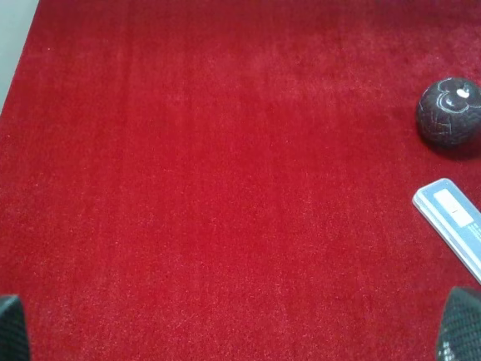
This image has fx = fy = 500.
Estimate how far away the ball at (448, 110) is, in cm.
45.0
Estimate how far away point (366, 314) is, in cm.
38.6
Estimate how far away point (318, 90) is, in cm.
54.5
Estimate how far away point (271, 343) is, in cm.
37.1
